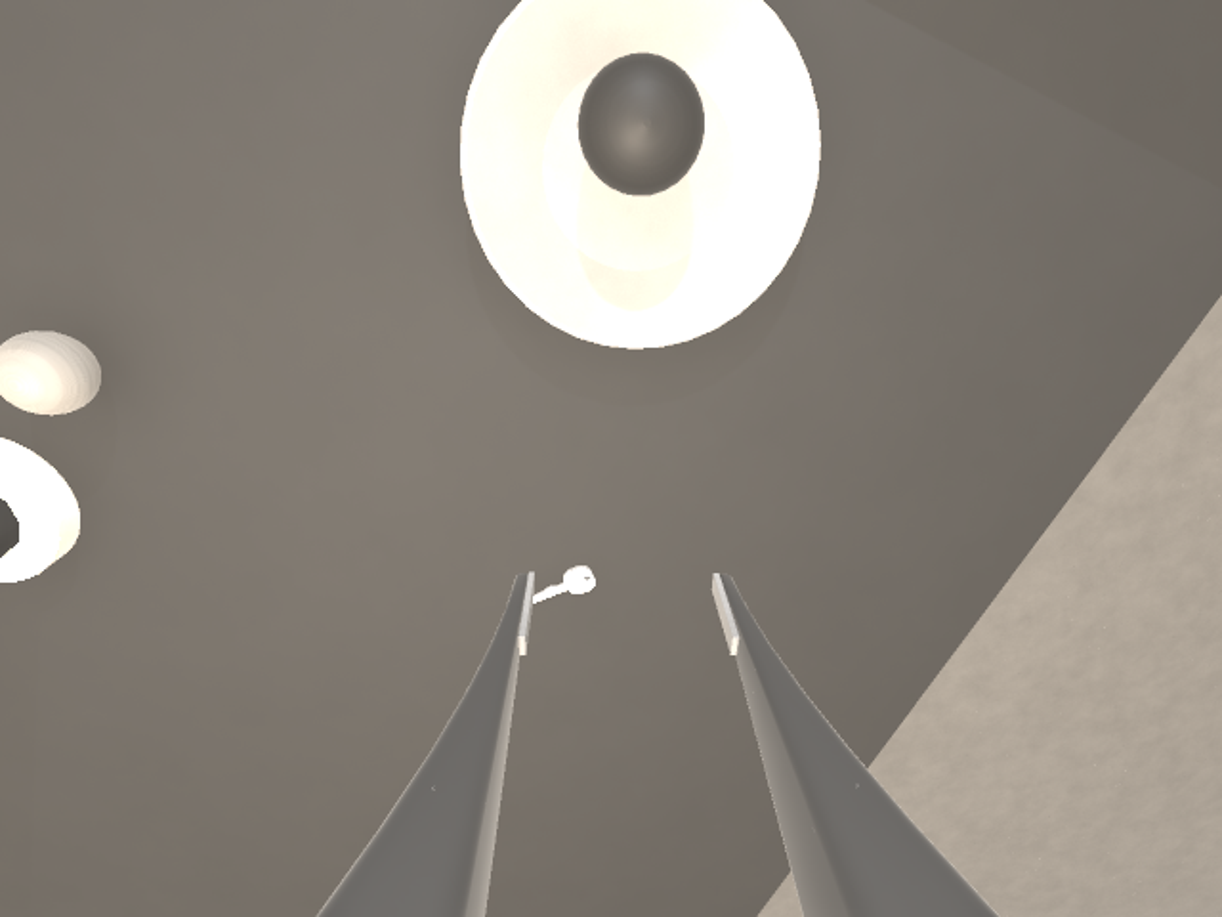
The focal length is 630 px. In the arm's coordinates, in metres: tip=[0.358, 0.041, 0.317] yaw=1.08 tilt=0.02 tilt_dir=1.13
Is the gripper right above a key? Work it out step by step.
Key: pixel (569, 583)
Going straight down, the gripper lands at: (597, 354)
Offset right in the image ≈ -0.015 m
Offset up in the image ≈ -0.152 m
Image right, in the arm's axes = (cos(yaw), sin(yaw)) = (cos(1.08), sin(1.08)) = (0.471, 0.882)
Image up, in the arm's axes = (-sin(yaw), cos(yaw)) = (-0.882, 0.471)
Move = offset right × image right + offset up × image up = -0.015 × (0.471, 0.882) + (-0.152) × (-0.882, 0.471) = (0.127, -0.085) m
Target = tip + move = (0.358, 0.041) + (0.127, -0.085) = (0.485, -0.044) m
Distance to move = √(0.127² + (-0.085)²) = 0.153 m
Lined up (within 0.02 m)? 0.153 ≥ 0.02, so no
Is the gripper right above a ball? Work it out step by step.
Ball: pixel (640, 125)
Going straight down, the gripper lands at: (597, 354)
Offset right in the image ≈ 0.014 m
Offset up in the image ≈ 0.112 m
Image right, in the arm's axes = (cos(yaw), sin(yaw)) = (cos(1.08), sin(1.08)) = (0.471, 0.882)
Image up, in the arm's axes = (-sin(yaw), cos(yaw)) = (-0.882, 0.471)
Move = offset right × image right + offset up × image up = 0.014 × (0.471, 0.882) + 0.112 × (-0.882, 0.471) = (-0.092, 0.065) m
Target = tip + move = (0.358, 0.041) + (-0.092, 0.065) = (0.266, 0.106) m
Distance to move = √((-0.092)² + 0.065²) = 0.113 m
Lined up (within 0.02 m)? 0.113 ≥ 0.02, so no
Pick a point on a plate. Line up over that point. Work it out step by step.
Plate: pixel (663, 239)
Going straight down, the gripper lands at: (597, 354)
Offset right in the image ≈ 0.033 m
Offset up in the image ≈ 0.063 m
Image right, in the arm's axes = (cos(yaw), sin(yaw)) = (cos(1.08), sin(1.08)) = (0.471, 0.882)
Image up, in the arm's axes = (-sin(yaw), cos(yaw)) = (-0.882, 0.471)
Move = offset right × image right + offset up × image up = 0.033 × (0.471, 0.882) + 0.063 × (-0.882, 0.471) = (-0.040, 0.059) m
Target = tip + move = (0.358, 0.041) + (-0.040, 0.059) = (0.318, 0.100) m
Distance to move = √((-0.040)² + 0.059²) = 0.071 m
Already lined up (within 0.02 m)? 0.071 ≥ 0.02, so no
